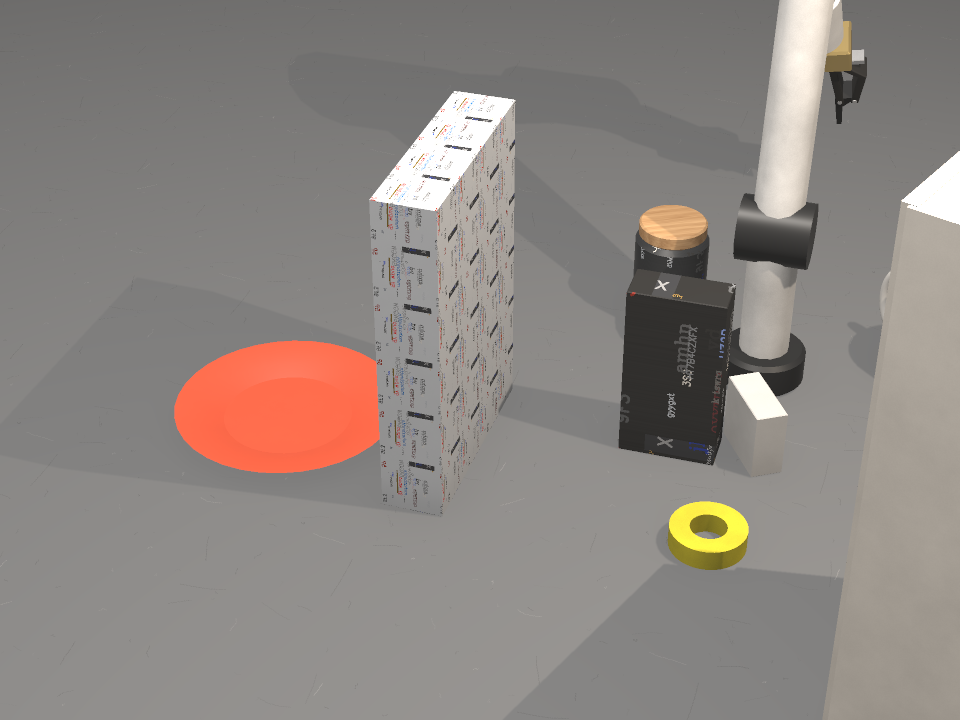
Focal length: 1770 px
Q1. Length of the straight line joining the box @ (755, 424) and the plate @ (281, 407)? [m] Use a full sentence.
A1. Measured in 3D, the distance from the box @ (755, 424) to the plate @ (281, 407) is 0.4 metres.

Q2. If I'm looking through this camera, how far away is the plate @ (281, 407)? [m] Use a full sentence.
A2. The distance from the camera to the plate @ (281, 407) is 1.7 metres.

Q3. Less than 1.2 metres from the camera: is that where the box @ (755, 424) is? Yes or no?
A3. No

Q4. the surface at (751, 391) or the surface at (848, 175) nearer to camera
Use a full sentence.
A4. Between the surface at (751, 391) and the surface at (848, 175), the one closer to the camera is the surface at (751, 391).

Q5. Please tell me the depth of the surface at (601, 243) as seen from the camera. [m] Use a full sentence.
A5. In camera coordinates, the surface at (601, 243) has a depth of 1.9 metres.

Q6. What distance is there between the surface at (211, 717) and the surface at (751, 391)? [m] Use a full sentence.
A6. The surface at (751, 391) lies at a distance from the surface at (211, 717) of about 0.6 metres.

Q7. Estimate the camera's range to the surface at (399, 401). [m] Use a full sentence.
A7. The distance between the lens and the surface at (399, 401) is 1.5 metres.

